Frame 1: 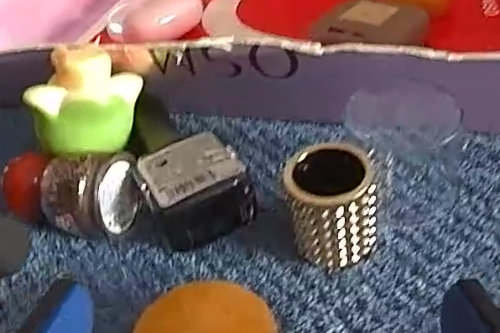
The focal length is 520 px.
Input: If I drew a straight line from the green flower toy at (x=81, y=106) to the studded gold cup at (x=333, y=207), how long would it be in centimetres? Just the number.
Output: 10.1
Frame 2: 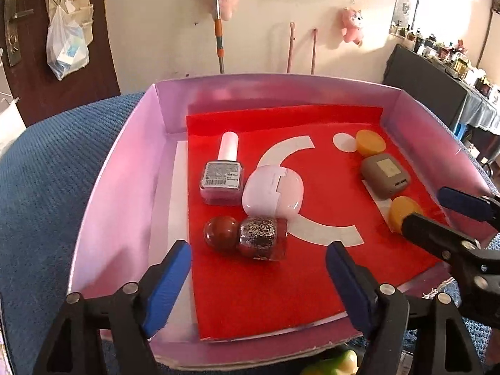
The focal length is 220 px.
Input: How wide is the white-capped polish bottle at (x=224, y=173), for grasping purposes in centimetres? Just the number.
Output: 3.2
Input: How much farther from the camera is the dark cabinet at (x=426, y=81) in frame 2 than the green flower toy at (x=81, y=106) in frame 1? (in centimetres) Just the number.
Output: 71.9
